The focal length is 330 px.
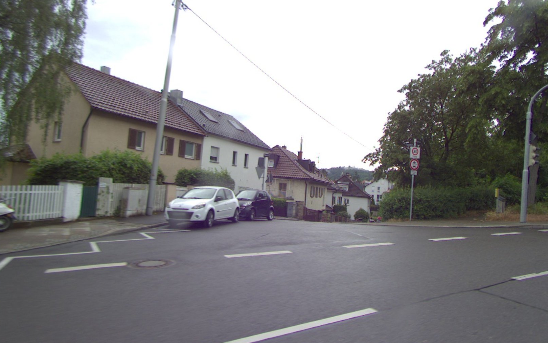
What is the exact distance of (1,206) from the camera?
8521mm

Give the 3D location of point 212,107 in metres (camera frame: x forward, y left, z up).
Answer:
(30.28, 5.56, 5.55)

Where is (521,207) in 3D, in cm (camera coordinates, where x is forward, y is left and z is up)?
(1684, -1253, -174)

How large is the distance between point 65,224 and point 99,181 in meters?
2.27

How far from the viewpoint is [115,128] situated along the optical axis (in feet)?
57.8

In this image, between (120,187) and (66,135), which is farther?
(66,135)

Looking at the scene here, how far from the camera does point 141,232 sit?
32.8 ft

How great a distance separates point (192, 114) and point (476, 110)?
17878 millimetres

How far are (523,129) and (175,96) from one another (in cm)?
2117

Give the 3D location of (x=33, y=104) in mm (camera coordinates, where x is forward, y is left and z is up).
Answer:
(12516, 9014, 2414)

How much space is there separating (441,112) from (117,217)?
60.7 ft

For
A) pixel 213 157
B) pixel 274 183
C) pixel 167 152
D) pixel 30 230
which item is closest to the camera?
pixel 30 230

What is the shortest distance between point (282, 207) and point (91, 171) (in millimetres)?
15324

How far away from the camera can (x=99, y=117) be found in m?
16.9

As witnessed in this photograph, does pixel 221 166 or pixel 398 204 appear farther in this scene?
pixel 221 166

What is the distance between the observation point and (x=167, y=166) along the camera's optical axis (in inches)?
816

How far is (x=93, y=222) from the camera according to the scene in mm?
10654

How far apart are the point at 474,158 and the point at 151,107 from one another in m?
20.5

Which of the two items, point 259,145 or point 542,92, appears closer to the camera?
point 542,92

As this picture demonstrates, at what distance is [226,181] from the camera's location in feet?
67.8

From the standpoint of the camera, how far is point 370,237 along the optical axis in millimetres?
9131

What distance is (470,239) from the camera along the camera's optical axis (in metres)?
8.91

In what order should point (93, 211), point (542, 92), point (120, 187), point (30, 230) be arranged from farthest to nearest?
1. point (542, 92)
2. point (120, 187)
3. point (93, 211)
4. point (30, 230)
